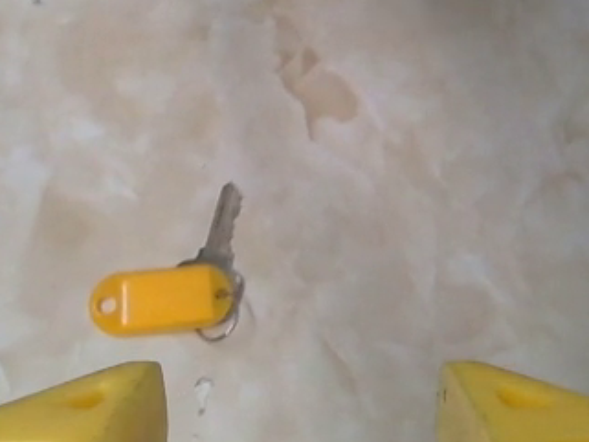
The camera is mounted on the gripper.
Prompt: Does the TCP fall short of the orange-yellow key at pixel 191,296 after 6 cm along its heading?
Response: Yes

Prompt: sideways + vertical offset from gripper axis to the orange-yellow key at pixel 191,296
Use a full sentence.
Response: The sideways and vertical offset from the gripper's axis to the orange-yellow key at pixel 191,296 is 0.037 m to the left and 0.087 m down.

